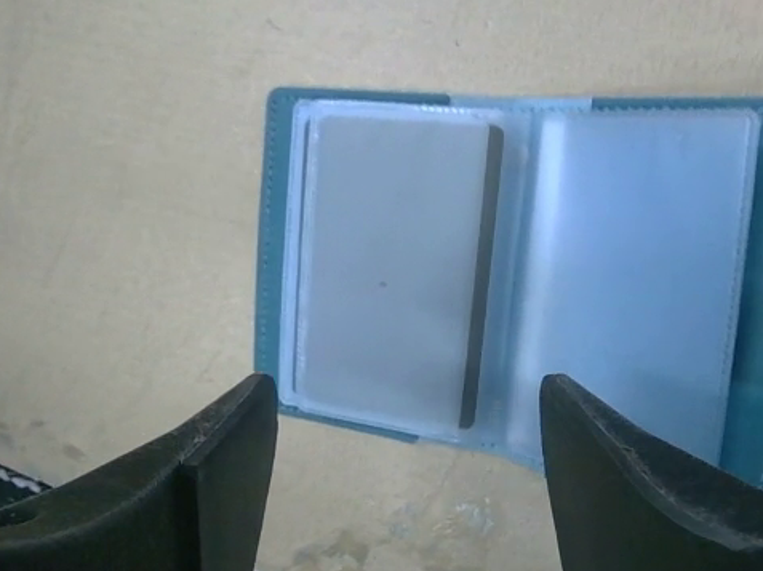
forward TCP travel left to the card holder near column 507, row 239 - 55mm
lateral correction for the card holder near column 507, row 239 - right
